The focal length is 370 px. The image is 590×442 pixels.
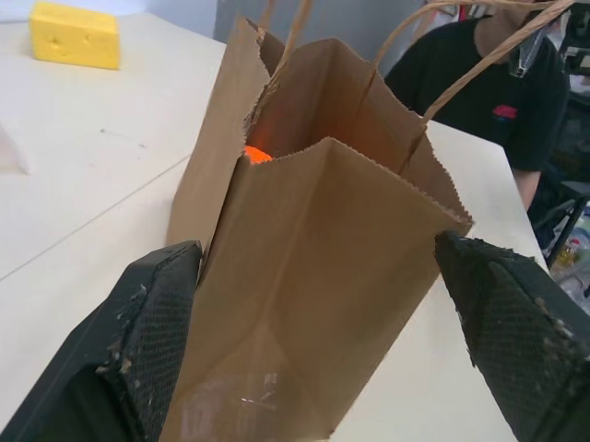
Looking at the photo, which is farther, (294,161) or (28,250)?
(28,250)

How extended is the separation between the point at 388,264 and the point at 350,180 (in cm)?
3.1

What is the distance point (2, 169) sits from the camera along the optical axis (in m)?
0.29

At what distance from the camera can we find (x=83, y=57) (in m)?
0.49

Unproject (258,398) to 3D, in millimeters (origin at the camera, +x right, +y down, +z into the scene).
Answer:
(-18, 89, 182)

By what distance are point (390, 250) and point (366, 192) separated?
0.067 feet

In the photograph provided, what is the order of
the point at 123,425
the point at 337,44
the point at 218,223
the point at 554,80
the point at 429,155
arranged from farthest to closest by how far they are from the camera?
1. the point at 554,80
2. the point at 337,44
3. the point at 429,155
4. the point at 218,223
5. the point at 123,425

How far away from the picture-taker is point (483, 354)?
0.259 ft

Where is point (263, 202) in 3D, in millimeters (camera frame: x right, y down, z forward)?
(-9, -6, 107)

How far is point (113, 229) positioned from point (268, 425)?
0.18m

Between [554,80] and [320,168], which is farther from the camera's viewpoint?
[554,80]

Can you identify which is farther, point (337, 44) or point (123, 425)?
point (337, 44)

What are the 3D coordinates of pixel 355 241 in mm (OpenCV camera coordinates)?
(20, 7, 123)

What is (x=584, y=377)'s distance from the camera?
0.181ft

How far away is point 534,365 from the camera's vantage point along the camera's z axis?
6.3cm

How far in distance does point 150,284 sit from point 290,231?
0.224 ft

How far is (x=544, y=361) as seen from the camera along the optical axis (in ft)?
0.20

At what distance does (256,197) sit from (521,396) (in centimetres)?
7.5

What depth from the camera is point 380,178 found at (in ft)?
0.36

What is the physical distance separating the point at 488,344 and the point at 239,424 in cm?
14.0

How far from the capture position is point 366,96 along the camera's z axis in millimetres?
188

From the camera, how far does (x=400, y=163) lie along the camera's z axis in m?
0.15

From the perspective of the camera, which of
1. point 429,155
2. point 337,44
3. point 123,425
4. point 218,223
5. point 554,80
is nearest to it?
point 123,425
